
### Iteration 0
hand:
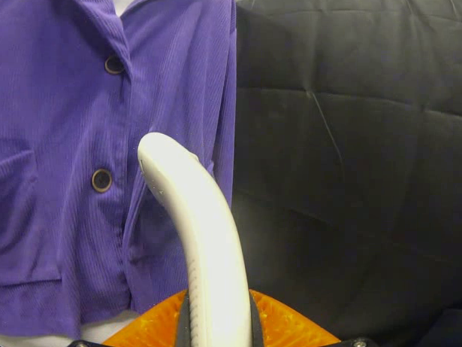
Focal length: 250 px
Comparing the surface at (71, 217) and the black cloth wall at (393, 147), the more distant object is the black cloth wall at (393, 147).
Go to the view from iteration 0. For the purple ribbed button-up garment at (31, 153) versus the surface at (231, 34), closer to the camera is the purple ribbed button-up garment at (31, 153).

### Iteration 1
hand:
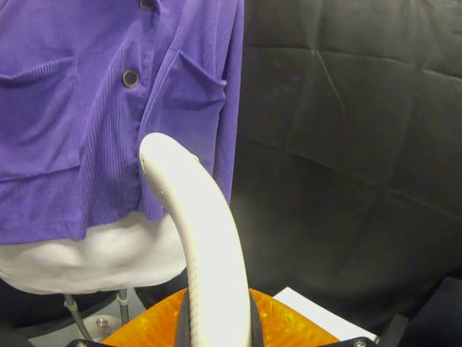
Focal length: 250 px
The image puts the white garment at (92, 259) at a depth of 27.5 centimeters.
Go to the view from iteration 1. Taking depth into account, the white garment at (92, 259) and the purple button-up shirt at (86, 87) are 24.8 centimeters apart.
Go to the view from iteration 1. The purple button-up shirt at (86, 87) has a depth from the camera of 21.8 centimeters.
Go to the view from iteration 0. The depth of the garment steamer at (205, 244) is 11.8 centimeters.
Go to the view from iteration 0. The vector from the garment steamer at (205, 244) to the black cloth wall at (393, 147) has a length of 57.5 centimeters.
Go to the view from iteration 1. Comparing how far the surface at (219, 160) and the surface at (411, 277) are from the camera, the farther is the surface at (411, 277).
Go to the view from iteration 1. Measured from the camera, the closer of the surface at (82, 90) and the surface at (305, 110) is the surface at (82, 90).
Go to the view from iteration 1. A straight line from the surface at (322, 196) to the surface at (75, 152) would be 62.7 centimeters long.
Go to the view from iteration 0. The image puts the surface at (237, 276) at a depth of 11.1 centimeters.
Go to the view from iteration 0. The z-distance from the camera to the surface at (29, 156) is 16.0 centimeters.
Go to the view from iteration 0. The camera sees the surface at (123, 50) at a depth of 18.4 centimeters.
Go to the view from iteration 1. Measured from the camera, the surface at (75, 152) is 22.7 centimeters away.
